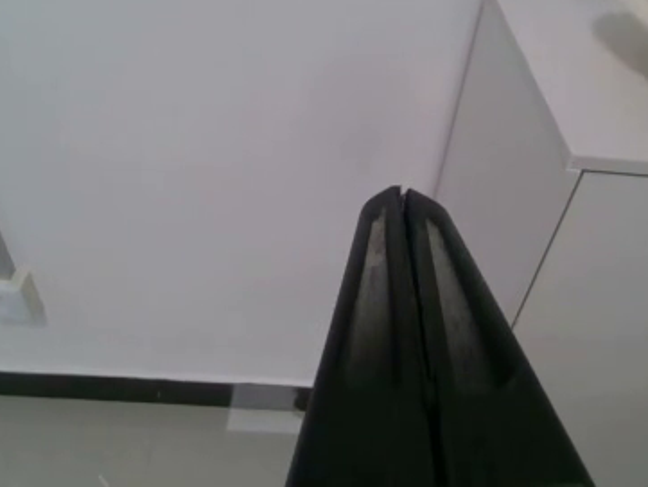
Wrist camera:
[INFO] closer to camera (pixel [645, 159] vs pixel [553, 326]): Pixel [645, 159].
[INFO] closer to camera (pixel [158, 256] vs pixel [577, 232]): Pixel [577, 232].
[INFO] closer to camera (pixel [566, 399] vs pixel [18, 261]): Pixel [566, 399].
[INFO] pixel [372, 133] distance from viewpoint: 69.0 cm.
